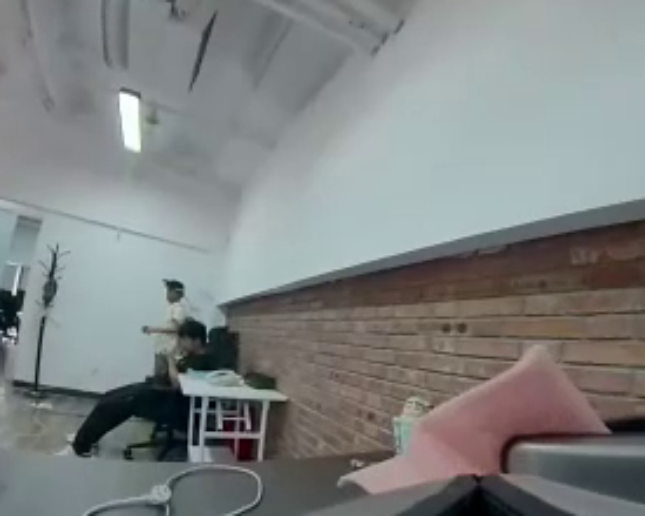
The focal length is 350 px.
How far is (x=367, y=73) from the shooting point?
7.026 feet

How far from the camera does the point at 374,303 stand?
1555 mm

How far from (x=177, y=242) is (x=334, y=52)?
11.906 ft

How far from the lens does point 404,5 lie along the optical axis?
2.001m

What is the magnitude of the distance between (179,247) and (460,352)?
5.027 meters

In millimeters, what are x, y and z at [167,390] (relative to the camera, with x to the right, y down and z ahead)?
(-1324, 1032, 2945)

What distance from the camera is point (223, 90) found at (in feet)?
11.641

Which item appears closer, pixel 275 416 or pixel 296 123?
pixel 275 416

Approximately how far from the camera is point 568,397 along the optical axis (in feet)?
0.363

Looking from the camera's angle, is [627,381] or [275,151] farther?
[275,151]

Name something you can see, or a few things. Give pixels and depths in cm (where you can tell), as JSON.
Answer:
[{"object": "looped white cable", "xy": [177, 505]}, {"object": "pink cloth", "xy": [503, 404], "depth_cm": 12.0}]

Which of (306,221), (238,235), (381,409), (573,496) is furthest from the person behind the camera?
(238,235)

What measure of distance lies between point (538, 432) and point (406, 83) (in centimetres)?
172.9

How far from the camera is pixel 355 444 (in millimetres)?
1444

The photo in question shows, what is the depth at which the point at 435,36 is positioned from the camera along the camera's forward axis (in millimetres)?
1485

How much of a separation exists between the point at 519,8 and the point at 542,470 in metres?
1.435

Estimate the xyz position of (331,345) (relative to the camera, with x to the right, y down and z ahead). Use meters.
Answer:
(0.035, 0.452, 1.853)

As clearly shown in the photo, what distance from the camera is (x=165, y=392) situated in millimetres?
2941
